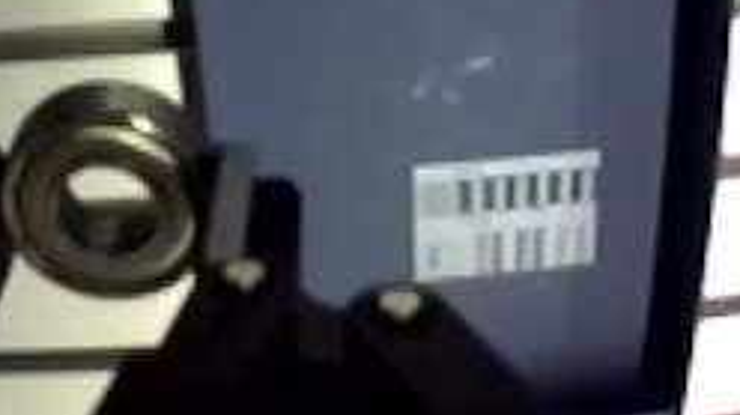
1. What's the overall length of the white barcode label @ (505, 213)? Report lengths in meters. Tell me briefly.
At its longest, the white barcode label @ (505, 213) measures roughly 0.050 metres.
